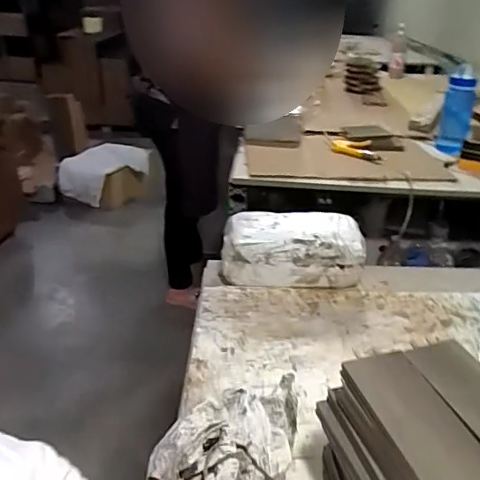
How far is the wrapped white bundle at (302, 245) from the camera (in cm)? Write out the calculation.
Opposite edges: (221, 249), (366, 252)
Actual size ≈ 26.5 cm
Apparent size = √((366 − 221)² + (252 − 249)²) = 145 px
Focal length ≈ 490 px
Depth = focal length × actual size ÷ apparent size = 490 × 26.5 ÷ 145 = 89.6 cm
